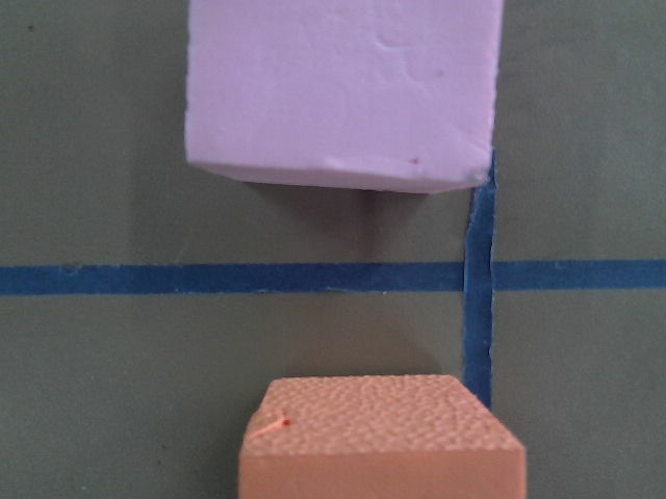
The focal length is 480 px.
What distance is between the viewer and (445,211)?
6.21 inches

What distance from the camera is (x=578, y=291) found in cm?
16.0

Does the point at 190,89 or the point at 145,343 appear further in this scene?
the point at 145,343

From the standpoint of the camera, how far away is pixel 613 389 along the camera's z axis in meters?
0.163

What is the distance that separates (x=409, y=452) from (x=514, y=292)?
0.080 metres

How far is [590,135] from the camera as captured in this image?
0.514ft

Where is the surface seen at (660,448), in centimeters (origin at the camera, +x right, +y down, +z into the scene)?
(11.3, 6.8, 16.5)

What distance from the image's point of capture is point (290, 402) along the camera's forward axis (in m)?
0.131

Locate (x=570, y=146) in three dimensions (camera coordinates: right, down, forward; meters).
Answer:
(0.077, -0.034, 0.157)

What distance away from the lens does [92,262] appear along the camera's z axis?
0.158 metres

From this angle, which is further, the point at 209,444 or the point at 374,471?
the point at 209,444

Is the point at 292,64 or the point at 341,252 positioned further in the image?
the point at 341,252

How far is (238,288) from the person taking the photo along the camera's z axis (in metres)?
0.159

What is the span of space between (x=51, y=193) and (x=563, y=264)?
6.65 inches

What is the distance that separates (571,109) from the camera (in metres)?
0.156

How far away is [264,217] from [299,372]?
0.053 m

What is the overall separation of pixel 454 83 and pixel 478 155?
0.015 m

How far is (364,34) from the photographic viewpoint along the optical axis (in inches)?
3.79

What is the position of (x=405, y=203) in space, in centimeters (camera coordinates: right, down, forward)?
(2.4, -1.6, 15.7)

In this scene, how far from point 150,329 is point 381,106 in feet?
0.356
